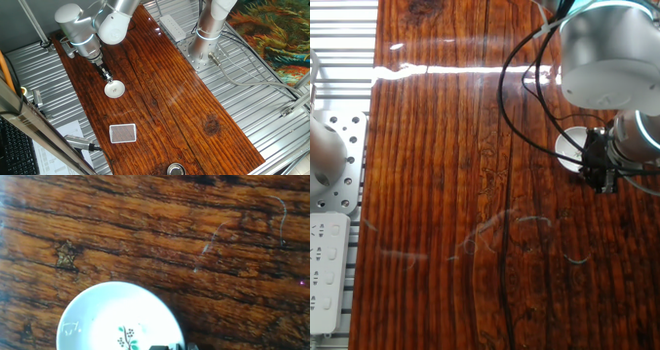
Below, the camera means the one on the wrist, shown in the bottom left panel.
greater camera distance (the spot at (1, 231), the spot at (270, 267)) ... the spot at (1, 231)
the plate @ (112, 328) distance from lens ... 24.6 cm
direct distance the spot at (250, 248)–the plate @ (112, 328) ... 11.4 cm
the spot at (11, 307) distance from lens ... 31.3 cm
